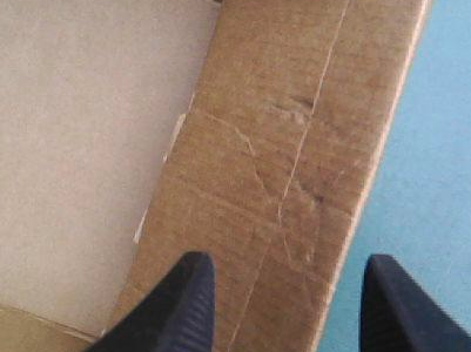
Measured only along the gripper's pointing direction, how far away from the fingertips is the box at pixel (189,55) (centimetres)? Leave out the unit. 17.6
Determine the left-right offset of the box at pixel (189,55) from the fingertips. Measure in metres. 0.046 to the left
